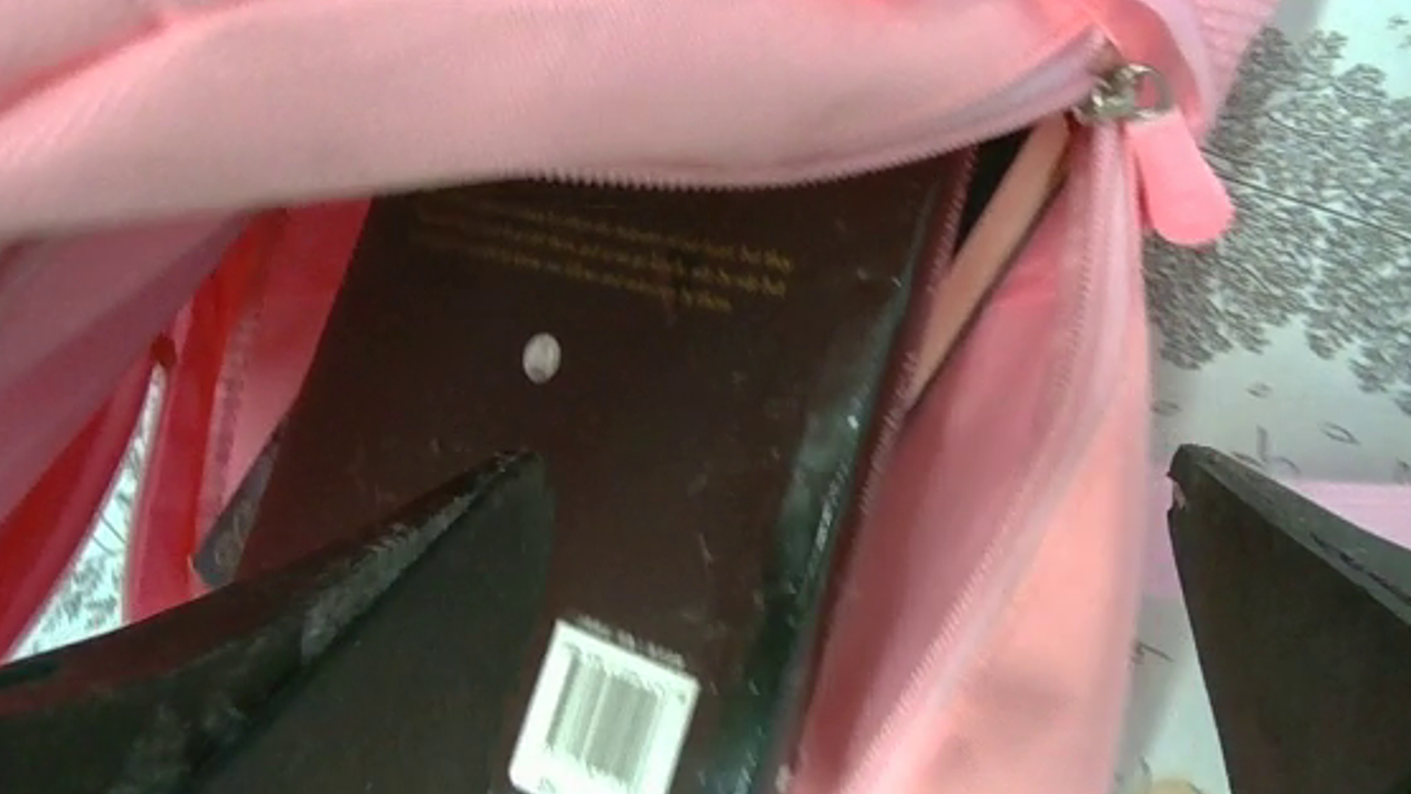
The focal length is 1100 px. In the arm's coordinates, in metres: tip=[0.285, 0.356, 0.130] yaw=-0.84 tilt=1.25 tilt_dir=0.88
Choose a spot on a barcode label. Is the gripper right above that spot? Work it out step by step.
Barcode label: at (610, 729)
Spot straight below the gripper: (1084, 585)
Offset right in the image ≈ -0.071 m
Offset up in the image ≈ -0.032 m
Image right, in the arm's axes = (cos(yaw), sin(yaw)) = (cos(-0.84), sin(-0.84)) = (0.667, -0.745)
Image up, in the arm's axes = (-sin(yaw), cos(yaw)) = (0.745, 0.667)
Move = offset right × image right + offset up × image up = -0.071 × (0.667, -0.745) + (-0.032) × (0.745, 0.667) = (-0.071, 0.032) m
New position = tip + move = (0.285, 0.356) + (-0.071, 0.032) = (0.214, 0.388) m
Length of the move = √((-0.071)² + 0.032²) = 0.078 m
Lined up (within 0.02 m)? 0.078 ≥ 0.02, so no
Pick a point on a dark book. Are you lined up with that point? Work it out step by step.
Dark book: at (640, 358)
Spot straight below the gripper: (1084, 585)
Offset right in the image ≈ -0.067 m
Offset up in the image ≈ 0.040 m
Image right, in the arm's axes = (cos(yaw), sin(yaw)) = (cos(-0.84), sin(-0.84)) = (0.667, -0.745)
Image up, in the arm's axes = (-sin(yaw), cos(yaw)) = (0.745, 0.667)
Move = offset right × image right + offset up × image up = -0.067 × (0.667, -0.745) + 0.040 × (0.745, 0.667) = (-0.015, 0.077) m
New position = tip + move = (0.285, 0.356) + (-0.015, 0.077) = (0.270, 0.433) m
Length of the move = √((-0.015)² + 0.077²) = 0.078 m
Lined up (within 0.02 m)? 0.078 ≥ 0.02, so no
